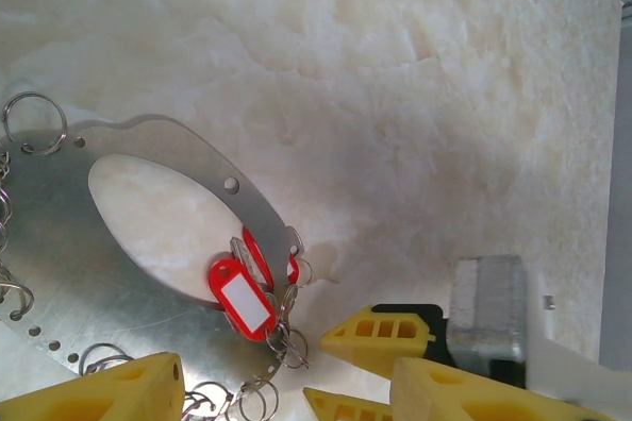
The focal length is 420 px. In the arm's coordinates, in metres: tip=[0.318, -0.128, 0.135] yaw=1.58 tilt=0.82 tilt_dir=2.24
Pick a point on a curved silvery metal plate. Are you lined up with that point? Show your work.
Curved silvery metal plate: at (96, 297)
Spot straight below the gripper: (113, 301)
Gap right in the image ~ -0.008 m
Gap up in the image ~ 0.003 m
Image right, in the arm's axes = (cos(yaw), sin(yaw)) = (cos(1.58), sin(1.58)) = (-0.009, 1.000)
Image up, in the arm's axes = (-sin(yaw), cos(yaw)) = (-1.000, -0.009)
Move = gap right * image right + gap up * image up = -0.008 * (-0.009, 1.000) + 0.003 * (-1.000, -0.009) = (-0.003, -0.008) m
Goal = tip + move = (0.318, -0.128) + (-0.003, -0.008) = (0.315, -0.136) m
Distance to move = sqrt((-0.003)**2 + (-0.008)**2) = 0.009 m
Lined up (within 0.02 m)? 0.009 < 0.02, so yes
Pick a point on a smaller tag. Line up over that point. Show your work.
Smaller tag: at (245, 304)
Spot straight below the gripper: (113, 301)
Gap right in the image ~ 0.064 m
Gap up in the image ~ -0.007 m
Image right, in the arm's axes = (cos(yaw), sin(yaw)) = (cos(1.58), sin(1.58)) = (-0.009, 1.000)
Image up, in the arm's axes = (-sin(yaw), cos(yaw)) = (-1.000, -0.009)
Move = gap right * image right + gap up * image up = 0.064 * (-0.009, 1.000) + (-0.007) * (-1.000, -0.009) = (0.006, 0.064) m
Goal = tip + move = (0.318, -0.128) + (0.006, 0.064) = (0.324, -0.064) m
Distance to move = sqrt(0.006**2 + 0.064**2) = 0.064 m
Lined up to begin with (within 0.02 m)? 0.064 >= 0.02, so no
